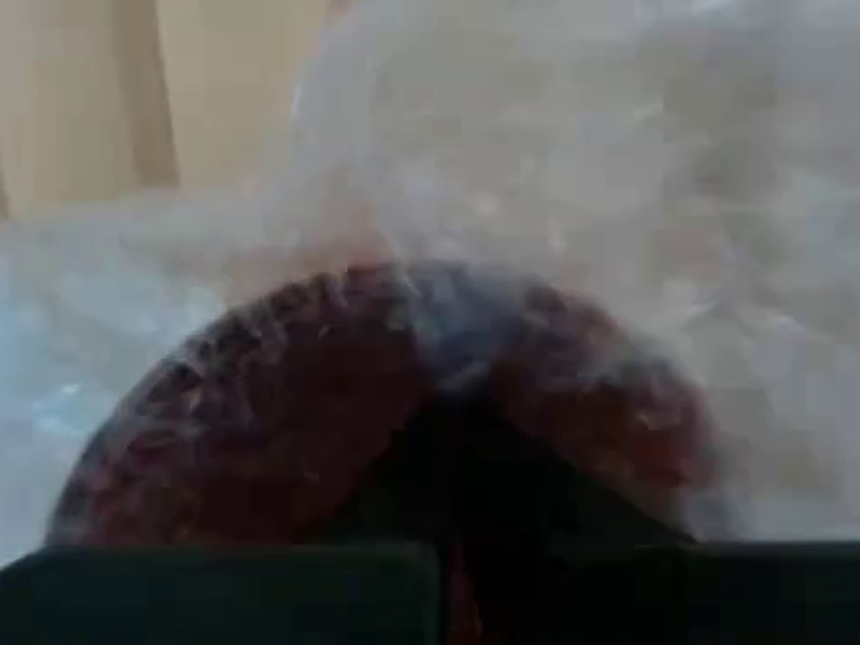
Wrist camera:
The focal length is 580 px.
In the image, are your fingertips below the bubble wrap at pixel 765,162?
Yes.
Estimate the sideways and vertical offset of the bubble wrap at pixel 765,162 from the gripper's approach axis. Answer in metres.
Move the gripper 0.085 metres right and 0.042 metres up.
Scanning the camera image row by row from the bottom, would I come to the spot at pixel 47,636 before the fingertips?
Yes.
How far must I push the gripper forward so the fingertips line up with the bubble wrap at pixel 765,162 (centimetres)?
6.3 centimetres.
